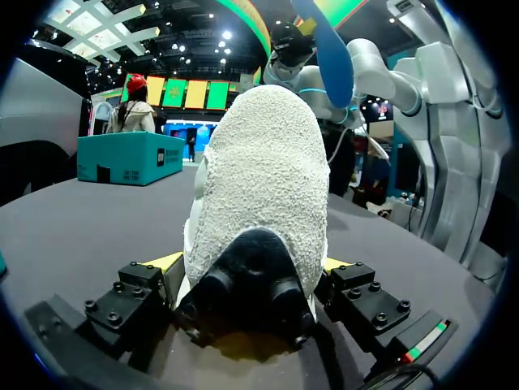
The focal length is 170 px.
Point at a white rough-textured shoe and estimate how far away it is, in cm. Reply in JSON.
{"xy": [262, 175], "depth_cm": 6.5}
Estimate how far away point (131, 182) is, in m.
0.369
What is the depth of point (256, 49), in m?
4.039
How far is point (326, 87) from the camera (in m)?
0.259
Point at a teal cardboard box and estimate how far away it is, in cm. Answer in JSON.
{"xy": [139, 158], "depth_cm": 35.9}
